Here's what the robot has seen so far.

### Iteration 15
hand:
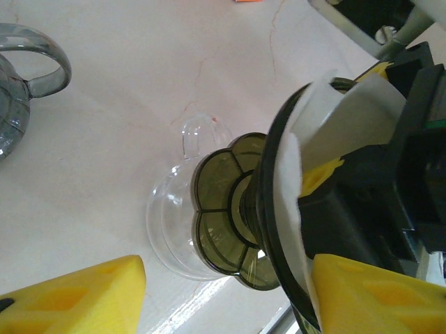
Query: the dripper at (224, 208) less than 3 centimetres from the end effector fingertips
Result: No
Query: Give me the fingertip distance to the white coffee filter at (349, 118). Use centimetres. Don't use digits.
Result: Eight centimetres

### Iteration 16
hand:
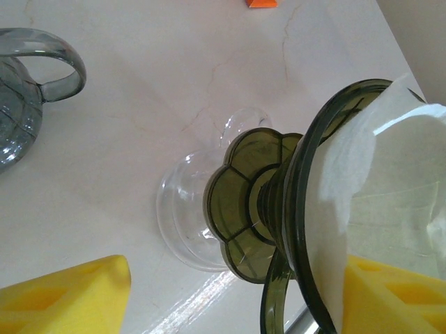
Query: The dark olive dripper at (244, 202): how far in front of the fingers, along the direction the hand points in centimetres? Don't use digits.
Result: Seven centimetres

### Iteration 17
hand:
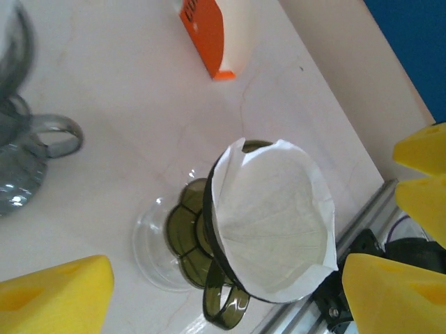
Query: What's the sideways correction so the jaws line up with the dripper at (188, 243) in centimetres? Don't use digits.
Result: Three centimetres left
